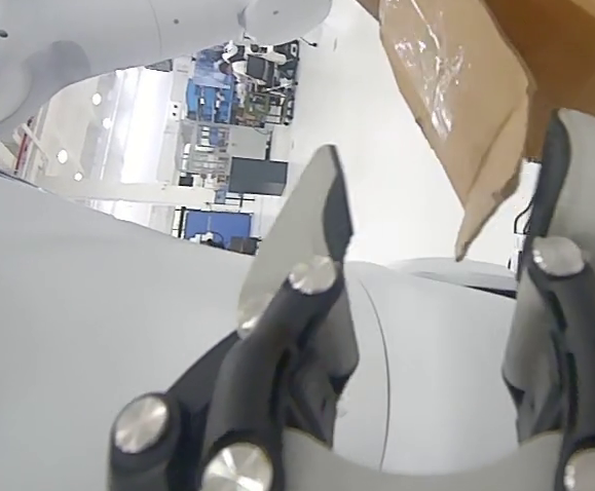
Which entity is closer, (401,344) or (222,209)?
(401,344)

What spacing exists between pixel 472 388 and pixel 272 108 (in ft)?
18.20

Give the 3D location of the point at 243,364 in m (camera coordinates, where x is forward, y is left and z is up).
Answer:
(0.080, 0.007, -0.017)

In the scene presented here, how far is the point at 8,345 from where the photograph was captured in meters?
0.29

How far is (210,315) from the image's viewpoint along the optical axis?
0.35 metres

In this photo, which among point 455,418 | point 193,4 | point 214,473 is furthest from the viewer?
point 193,4

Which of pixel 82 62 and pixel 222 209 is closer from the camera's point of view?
pixel 82 62

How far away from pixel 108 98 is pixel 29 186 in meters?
6.03

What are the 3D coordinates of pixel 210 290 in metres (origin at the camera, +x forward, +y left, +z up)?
(0.360, 0.053, -0.028)

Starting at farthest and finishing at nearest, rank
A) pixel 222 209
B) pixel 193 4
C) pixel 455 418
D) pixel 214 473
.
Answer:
1. pixel 222 209
2. pixel 193 4
3. pixel 455 418
4. pixel 214 473

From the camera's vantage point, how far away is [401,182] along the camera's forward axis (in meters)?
2.64

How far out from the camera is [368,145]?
10.391 ft

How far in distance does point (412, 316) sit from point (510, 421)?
11.9 centimetres

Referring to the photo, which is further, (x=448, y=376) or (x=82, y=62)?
(x=82, y=62)

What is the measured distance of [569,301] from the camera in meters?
0.07

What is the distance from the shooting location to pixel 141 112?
5880 millimetres

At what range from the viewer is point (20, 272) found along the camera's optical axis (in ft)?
0.99

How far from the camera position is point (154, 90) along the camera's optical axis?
5844mm

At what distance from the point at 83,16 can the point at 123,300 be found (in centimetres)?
24.8

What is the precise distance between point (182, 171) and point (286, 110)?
1.33 metres

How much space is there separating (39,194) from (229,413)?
1.030 feet

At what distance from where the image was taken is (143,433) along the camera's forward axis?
7.9cm

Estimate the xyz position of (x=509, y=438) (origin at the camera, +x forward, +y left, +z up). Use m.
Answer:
(0.402, -0.171, -0.155)
